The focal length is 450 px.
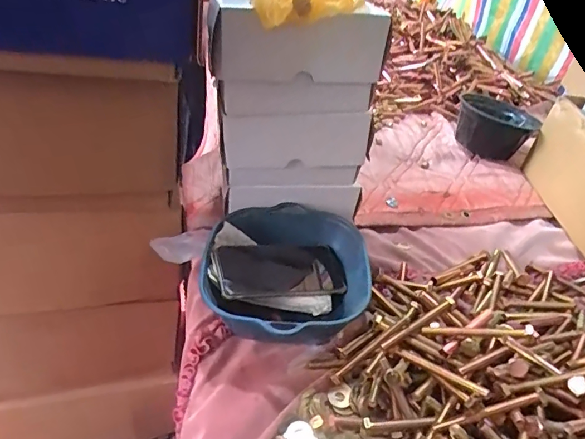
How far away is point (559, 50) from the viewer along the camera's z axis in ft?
3.93

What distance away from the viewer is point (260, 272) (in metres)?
0.64

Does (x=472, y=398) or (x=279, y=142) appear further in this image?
(x=279, y=142)

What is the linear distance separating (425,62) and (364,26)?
678mm

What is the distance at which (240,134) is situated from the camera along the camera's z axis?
1.665 feet

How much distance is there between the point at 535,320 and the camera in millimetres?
556

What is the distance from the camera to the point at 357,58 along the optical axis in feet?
1.55

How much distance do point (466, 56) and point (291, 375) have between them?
898 mm

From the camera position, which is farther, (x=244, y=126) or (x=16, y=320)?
(x=16, y=320)

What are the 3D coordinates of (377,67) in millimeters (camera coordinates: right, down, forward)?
(94, -169, 495)

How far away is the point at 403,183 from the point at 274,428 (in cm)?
48.4

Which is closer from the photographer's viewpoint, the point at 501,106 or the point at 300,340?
the point at 300,340

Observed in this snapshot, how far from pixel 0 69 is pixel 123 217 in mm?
208

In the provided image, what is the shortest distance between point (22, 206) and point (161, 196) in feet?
0.47

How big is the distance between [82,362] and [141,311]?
128mm

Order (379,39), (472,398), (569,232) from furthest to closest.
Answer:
(569,232)
(379,39)
(472,398)

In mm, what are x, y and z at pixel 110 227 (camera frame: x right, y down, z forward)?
(-218, 10, 534)

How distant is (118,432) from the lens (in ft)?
2.57

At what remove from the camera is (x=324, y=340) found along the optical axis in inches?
20.12

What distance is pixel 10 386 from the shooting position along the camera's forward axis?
0.66 metres

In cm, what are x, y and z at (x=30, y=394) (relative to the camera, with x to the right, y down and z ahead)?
(-40.3, 26.9, 68.6)

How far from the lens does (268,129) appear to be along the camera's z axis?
1.684ft

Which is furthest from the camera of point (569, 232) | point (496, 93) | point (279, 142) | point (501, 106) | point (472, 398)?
point (496, 93)
